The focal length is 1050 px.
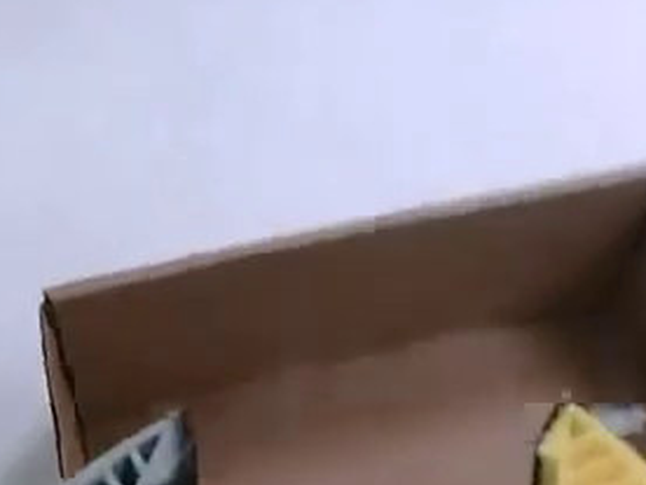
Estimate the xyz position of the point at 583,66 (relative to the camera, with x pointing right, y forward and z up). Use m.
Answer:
(0.094, 0.390, 0.063)

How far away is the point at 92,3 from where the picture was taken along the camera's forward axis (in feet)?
1.33

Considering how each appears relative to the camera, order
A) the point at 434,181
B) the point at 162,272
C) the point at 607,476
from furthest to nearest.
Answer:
1. the point at 434,181
2. the point at 162,272
3. the point at 607,476

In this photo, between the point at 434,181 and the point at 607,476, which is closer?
the point at 607,476

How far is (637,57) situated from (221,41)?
15.2cm

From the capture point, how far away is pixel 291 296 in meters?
0.27

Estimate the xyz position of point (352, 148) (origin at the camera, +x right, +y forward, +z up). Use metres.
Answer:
(0.010, 0.353, 0.031)

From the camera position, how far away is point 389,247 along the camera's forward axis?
0.870 feet

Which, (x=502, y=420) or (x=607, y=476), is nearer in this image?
(x=607, y=476)

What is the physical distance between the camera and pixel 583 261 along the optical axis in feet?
0.96

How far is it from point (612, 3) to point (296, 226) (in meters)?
0.17

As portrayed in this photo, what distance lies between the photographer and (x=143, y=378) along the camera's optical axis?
0.904ft

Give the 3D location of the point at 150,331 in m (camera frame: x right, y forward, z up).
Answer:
(-0.043, 0.262, -0.022)

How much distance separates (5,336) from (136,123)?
0.09 meters

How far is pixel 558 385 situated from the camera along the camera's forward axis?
0.959ft

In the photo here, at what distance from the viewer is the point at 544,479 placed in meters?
0.12

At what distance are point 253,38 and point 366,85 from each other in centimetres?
4.9

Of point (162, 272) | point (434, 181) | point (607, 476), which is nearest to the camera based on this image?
point (607, 476)

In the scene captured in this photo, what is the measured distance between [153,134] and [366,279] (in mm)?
120

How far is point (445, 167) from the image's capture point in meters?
0.35

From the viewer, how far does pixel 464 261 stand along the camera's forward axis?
0.913 ft

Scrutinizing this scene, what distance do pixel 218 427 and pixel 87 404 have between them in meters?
0.04

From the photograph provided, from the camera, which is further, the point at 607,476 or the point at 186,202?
the point at 186,202
